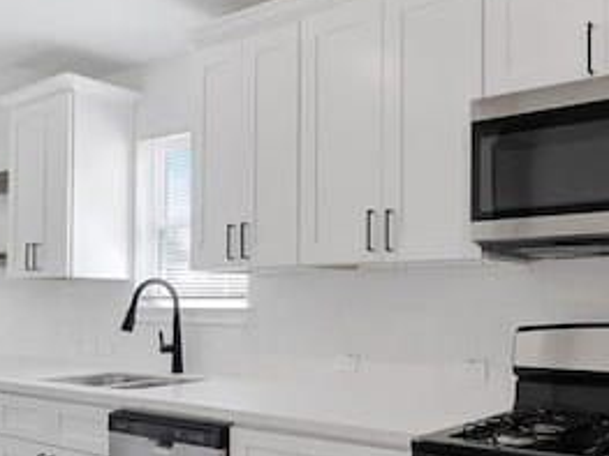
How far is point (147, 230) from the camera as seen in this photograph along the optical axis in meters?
4.18

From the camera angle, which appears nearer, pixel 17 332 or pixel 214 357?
pixel 214 357

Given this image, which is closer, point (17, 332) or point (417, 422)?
point (417, 422)

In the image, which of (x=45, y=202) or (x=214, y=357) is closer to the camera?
(x=214, y=357)

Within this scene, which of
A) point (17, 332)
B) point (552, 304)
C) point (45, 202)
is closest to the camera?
point (552, 304)

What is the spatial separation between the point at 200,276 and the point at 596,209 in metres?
2.39

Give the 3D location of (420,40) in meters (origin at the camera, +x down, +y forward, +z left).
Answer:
(-0.61, 2.41, -0.40)

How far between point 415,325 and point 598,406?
2.82ft

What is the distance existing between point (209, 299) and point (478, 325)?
1.65 m

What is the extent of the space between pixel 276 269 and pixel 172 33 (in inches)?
58.5

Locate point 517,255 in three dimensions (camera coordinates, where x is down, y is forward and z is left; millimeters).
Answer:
(89, 2203, -696)

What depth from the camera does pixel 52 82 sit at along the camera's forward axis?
415 centimetres

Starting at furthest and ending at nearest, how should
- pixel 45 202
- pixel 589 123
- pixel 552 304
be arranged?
pixel 45 202
pixel 552 304
pixel 589 123

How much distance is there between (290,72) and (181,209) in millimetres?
1440

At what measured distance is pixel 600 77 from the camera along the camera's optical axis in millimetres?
1885

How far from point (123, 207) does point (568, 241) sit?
113 inches

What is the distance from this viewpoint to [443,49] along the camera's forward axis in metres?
2.34

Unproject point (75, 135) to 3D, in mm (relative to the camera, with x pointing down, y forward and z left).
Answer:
(-440, 4048, 1136)

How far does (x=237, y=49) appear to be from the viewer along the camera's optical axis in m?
3.08

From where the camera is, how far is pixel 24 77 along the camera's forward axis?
473cm

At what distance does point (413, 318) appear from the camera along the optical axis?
2.68 m

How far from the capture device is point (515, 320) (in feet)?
7.72

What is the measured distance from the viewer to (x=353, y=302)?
293cm
